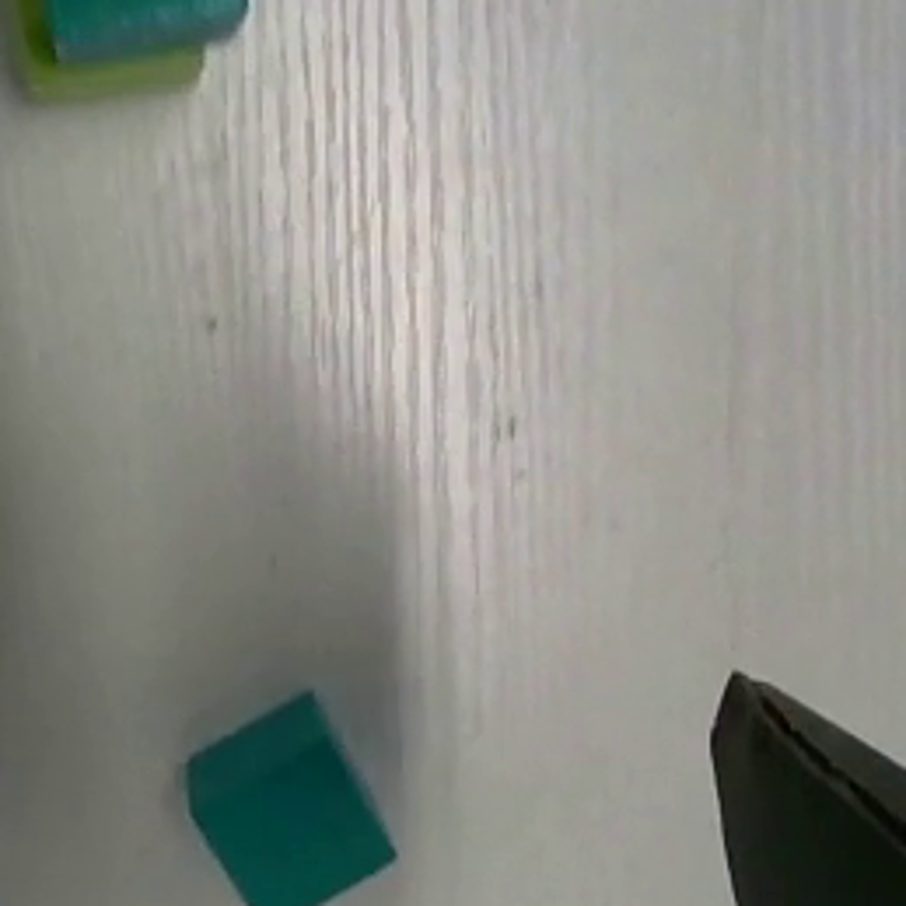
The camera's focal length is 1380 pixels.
Operator: Which side edge of the image, left or right, would the teal cube located at (281,809) reach first if pushed sideways along the shortest route out?
Robot: left
Operator: To slip past the teal cube located at (281,809) without contact, should the gripper travel along the left or right part of the frame?
Robot: right
